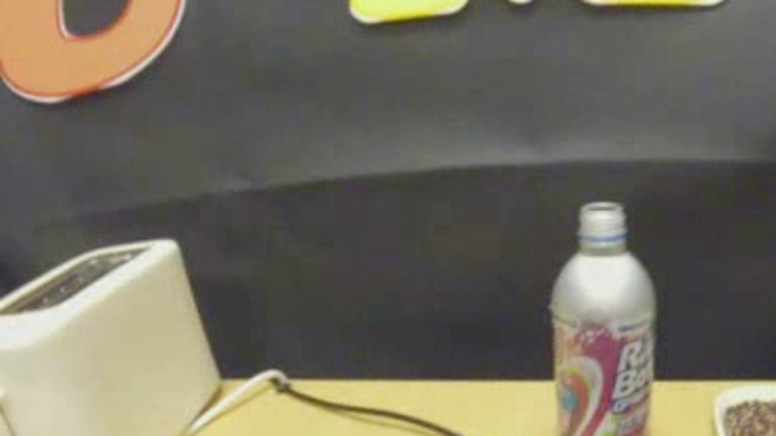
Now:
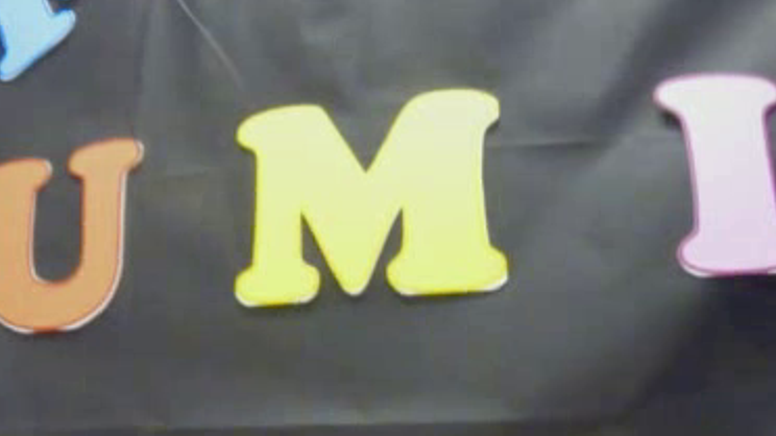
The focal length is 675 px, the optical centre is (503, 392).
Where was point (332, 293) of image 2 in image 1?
[489, 1]
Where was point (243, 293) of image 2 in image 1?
[360, 7]
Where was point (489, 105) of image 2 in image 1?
out of view
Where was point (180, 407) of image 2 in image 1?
[277, 163]
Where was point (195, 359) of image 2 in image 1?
[293, 97]
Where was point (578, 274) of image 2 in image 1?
out of view
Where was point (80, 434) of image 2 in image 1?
[136, 212]
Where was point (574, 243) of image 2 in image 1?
out of view
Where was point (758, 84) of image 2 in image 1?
out of view
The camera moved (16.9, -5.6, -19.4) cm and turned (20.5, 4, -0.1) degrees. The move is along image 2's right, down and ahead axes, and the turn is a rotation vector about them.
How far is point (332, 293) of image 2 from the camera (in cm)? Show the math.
Same point in image 1: (489, 1)
Lens distortion: too large to triangulate
Depth ≈ 84.8 cm
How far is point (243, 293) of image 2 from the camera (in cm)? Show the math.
Same point in image 1: (360, 7)
Lens distortion: too large to triangulate
Depth ≈ 84.3 cm
